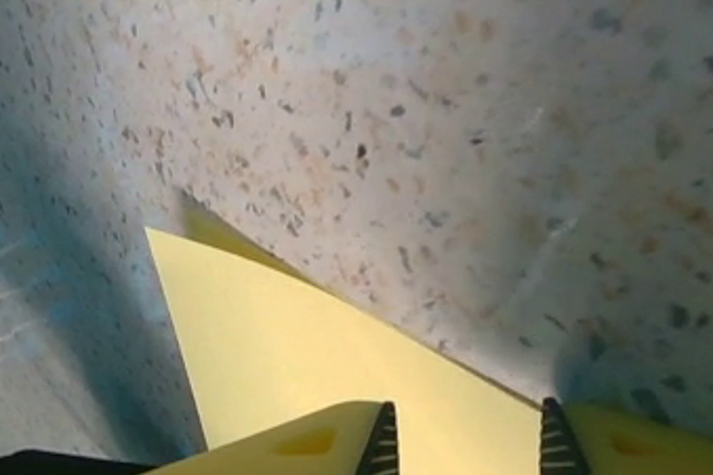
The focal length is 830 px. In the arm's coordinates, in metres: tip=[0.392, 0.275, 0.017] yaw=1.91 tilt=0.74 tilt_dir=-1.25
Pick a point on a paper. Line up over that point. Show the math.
Paper: at (278, 352)
Spot straight below the gripper: (514, 402)
Gap right in the picture ≈ -0.051 m
Gap up in the picture ≈ -0.021 m (as if seen from straight overhead; perspective puts the point's pixel above the landing spot)
Picture right, in the arm's axes = (cos(yaw), sin(yaw)) = (cos(1.91), sin(1.91)) = (-0.333, 0.943)
Picture up, in the arm's axes = (-sin(yaw), cos(yaw)) = (-0.943, -0.333)
Move = gap right * picture right + gap up * picture up = -0.051 * (-0.333, 0.943) + (-0.021) * (-0.943, -0.333) = (0.037, -0.041) m
Goal = tip + move = (0.392, 0.275) + (0.037, -0.041) = (0.429, 0.234) m
Distance to move = sqrt(0.037^2 + (-0.041)^2) = 0.055 m
Lined up before the move (within 0.02 m)? 0.055 >= 0.02, so no
